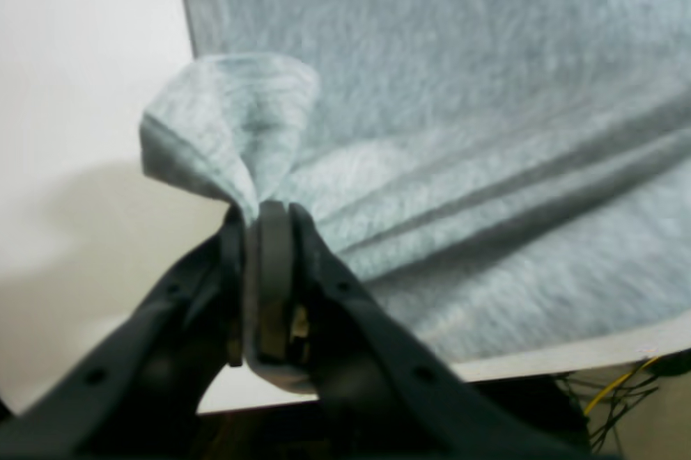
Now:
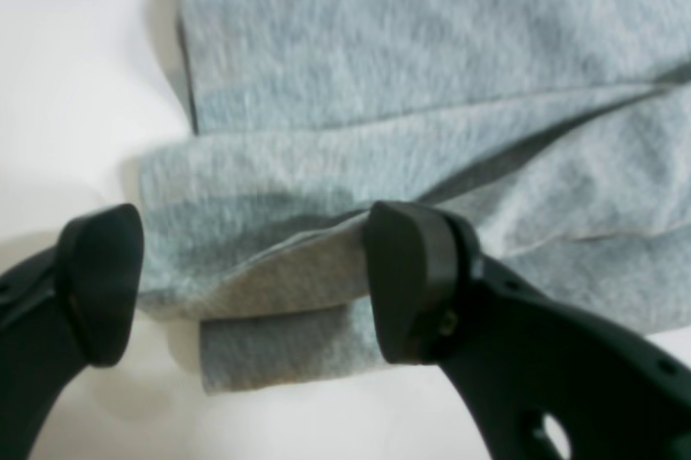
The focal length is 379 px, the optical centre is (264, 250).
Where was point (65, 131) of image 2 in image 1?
out of view
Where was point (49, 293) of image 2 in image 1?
on the gripper
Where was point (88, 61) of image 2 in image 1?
out of view
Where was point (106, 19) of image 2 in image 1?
out of view
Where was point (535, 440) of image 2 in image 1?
on the gripper
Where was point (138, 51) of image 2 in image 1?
out of view
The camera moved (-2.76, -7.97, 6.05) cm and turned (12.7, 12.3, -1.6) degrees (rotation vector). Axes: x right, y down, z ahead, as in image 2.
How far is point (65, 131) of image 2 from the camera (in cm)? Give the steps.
Match in image 1: out of view, so can't triangulate
Depth ≈ 15.8 cm
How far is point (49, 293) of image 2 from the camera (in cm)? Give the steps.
Match in image 1: it moves with the camera, so can't triangulate
Depth ≈ 7.2 cm
